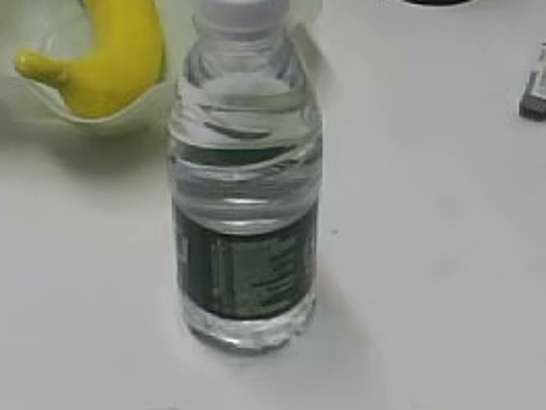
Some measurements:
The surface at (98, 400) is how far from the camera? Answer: 409 mm
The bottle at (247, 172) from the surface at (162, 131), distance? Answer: 179 mm
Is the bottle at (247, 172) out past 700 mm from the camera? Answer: no
